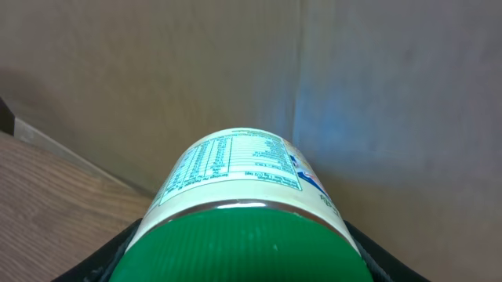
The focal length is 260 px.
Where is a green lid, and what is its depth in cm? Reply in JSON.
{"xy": [238, 244], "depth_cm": 5.3}
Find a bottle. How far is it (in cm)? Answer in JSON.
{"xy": [243, 223], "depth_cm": 5.7}
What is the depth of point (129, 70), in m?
0.224
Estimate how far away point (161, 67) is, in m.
0.198
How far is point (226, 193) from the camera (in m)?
0.066
